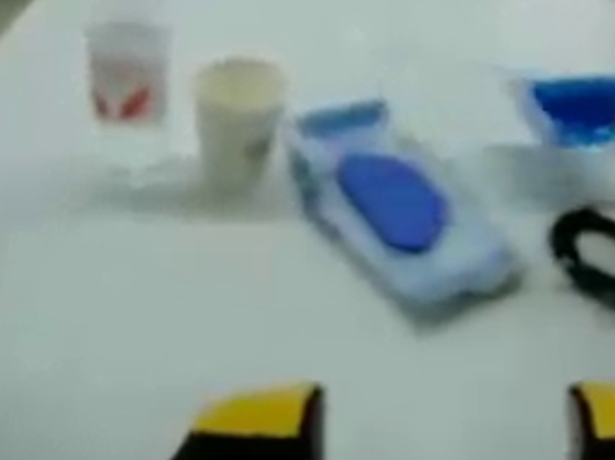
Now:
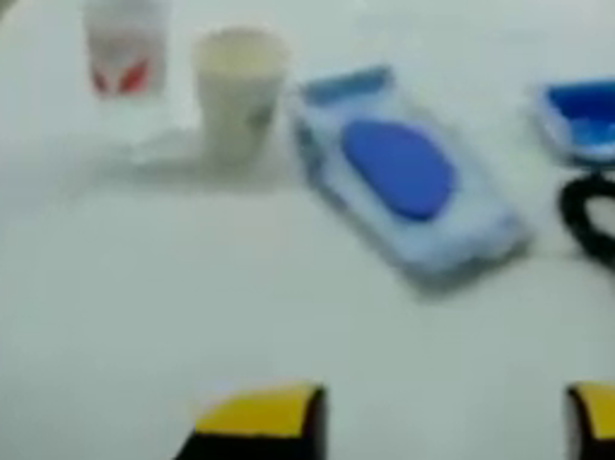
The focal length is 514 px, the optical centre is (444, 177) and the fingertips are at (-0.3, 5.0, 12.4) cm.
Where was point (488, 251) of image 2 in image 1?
[480, 284]
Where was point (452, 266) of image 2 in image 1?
[444, 298]
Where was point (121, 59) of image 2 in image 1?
[123, 85]
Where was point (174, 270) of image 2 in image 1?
[171, 294]
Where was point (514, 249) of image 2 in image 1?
[507, 282]
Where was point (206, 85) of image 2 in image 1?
[206, 115]
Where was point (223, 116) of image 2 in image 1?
[221, 146]
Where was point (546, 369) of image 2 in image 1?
[536, 397]
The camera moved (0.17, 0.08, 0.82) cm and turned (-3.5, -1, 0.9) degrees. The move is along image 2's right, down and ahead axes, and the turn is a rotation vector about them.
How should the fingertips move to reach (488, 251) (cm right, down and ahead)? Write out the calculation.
Same point in image 1: (480, 284)
Lens distortion: small
Without the rotation = (480, 284) rotated by (3.5, 1, -0.9) degrees = (490, 251)
Shift in x = 490 − 488 = 2 px, too small to triangulate
Estimated depth ≈ 33.5 cm
Right of the camera = (x − centre x) × depth / focal length = (488 − 444) × 33.5 / 514 = 2.9 cm
Down from the camera = (y − centre y) × depth / focal length = (251 − 177) × 33.5 / 514 = 4.8 cm
Offset = (right, down, depth) − fingertips = (2.9, 4.8, 33.5) − (-0.3, 5.0, 12.4) = (3.2, -0.2, 21.1) cm
Is that point where the fingertips would close? no
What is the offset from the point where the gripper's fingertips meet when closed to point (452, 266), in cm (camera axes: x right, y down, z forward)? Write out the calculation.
Same point in image 1: (444, 298)
Lens distortion: small
Without the rotation = (444, 298) rotated by (3.5, 1, -0.9) degrees = (455, 265)
Shift in x = 455 − 452 = 3 px, too small to triangulate
Estimated depth ≈ 32.1 cm
Right of the camera = (x − centre x) × depth / focal length = (452 − 444) × 32.1 / 514 = 0.5 cm
Down from the camera = (y − centre y) × depth / focal length = (266 − 177) × 32.1 / 514 = 5.6 cm
Offset = (right, down, depth) − fingertips = (0.5, 5.6, 32.1) − (-0.3, 5.0, 12.4) = (0.8, 0.6, 19.7) cm
Is that point where the fingertips would close? no
